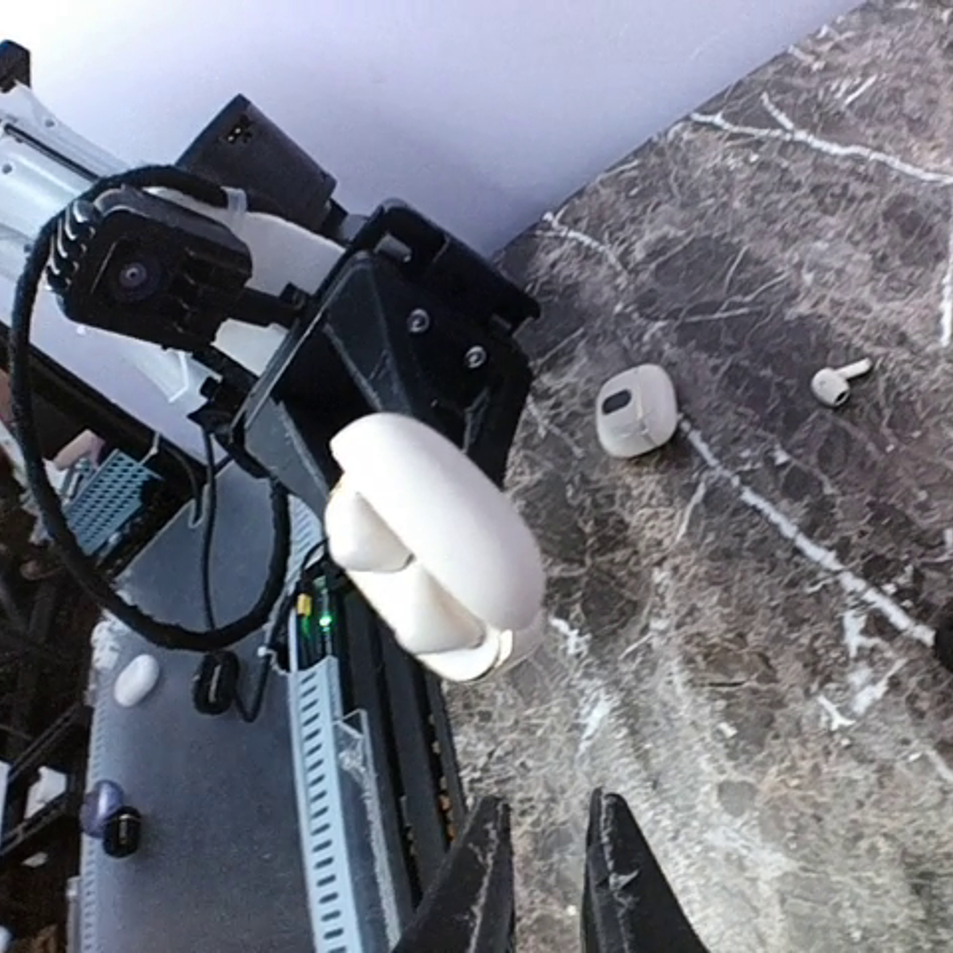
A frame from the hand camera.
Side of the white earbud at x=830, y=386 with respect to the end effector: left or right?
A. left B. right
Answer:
B.
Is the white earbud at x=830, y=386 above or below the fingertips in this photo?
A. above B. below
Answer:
A.
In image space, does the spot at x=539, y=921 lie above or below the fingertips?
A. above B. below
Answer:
B.
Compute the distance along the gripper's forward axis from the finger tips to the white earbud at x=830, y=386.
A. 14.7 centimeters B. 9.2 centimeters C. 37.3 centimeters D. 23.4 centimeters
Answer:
D.
